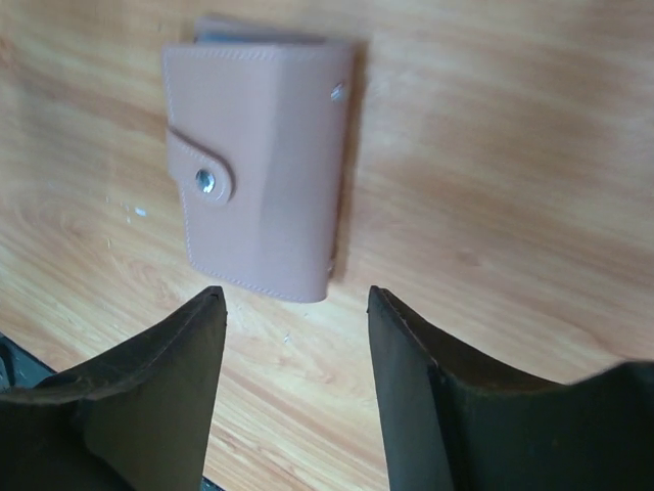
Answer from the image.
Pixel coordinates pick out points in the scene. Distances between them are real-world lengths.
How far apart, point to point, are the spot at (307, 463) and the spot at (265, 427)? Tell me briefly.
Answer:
Close to 3.4 centimeters.
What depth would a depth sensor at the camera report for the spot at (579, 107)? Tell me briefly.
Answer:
The spot at (579, 107) sits about 13.6 centimeters away.
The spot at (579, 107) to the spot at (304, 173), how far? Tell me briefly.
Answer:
Best guess: 9.2 centimeters.
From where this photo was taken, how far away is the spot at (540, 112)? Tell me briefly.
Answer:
The spot at (540, 112) sits about 14.1 centimeters away.
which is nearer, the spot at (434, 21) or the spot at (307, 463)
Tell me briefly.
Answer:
That's the spot at (434, 21).
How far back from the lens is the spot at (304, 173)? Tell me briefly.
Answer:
Approximately 17.0 centimeters.
